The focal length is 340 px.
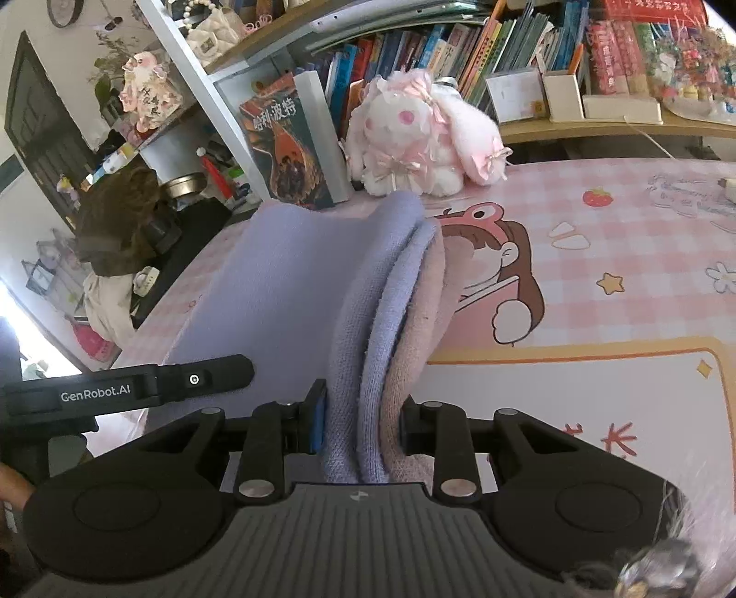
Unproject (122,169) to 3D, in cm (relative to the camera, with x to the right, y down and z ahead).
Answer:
(-57.2, -33.7, 65.4)

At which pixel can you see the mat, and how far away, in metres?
[597,276], 0.240 metres

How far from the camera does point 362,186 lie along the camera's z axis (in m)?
0.546

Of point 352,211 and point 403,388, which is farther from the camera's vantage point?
point 352,211

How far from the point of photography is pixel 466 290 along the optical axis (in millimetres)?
299

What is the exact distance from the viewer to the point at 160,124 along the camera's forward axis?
58.2 cm

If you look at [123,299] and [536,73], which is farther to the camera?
[123,299]

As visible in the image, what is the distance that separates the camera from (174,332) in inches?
19.80

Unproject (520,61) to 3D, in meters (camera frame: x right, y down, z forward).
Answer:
(0.244, -0.363, 0.369)

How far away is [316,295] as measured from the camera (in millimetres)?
192

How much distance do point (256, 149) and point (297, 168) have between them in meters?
0.110

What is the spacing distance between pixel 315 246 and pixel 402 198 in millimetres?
64

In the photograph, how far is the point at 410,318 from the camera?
0.440ft

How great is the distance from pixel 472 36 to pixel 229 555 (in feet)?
1.936

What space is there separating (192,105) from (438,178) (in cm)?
59.2

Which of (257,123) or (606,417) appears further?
(257,123)

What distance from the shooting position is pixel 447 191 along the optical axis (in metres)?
0.415

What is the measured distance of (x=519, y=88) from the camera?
38.8cm
